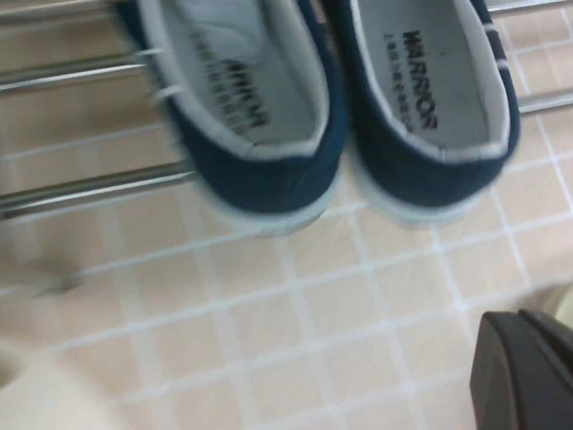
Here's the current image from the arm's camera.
**How much further from the camera does the surface at (136, 310) appear to be than the surface at (195, 22)? Measure in cm.**
11.0

**How far off is the surface at (136, 310) from the surface at (12, 246)? Measure in cm.**
8.4

**For this image, determine the depth of the surface at (67, 55). Measure in cm.**
35.9

**Based on this photo, what's the distance between the surface at (67, 55) and the surface at (183, 187)? Measure in cm.**
11.7

**What is the depth value of the surface at (419, 260)? Measure in cm.**
34.0

**What distance is the surface at (167, 159) from the camera at? Measure in cm.**
34.5

**What's the depth of the surface at (183, 187) in this frame? Measure in cm.**
34.4

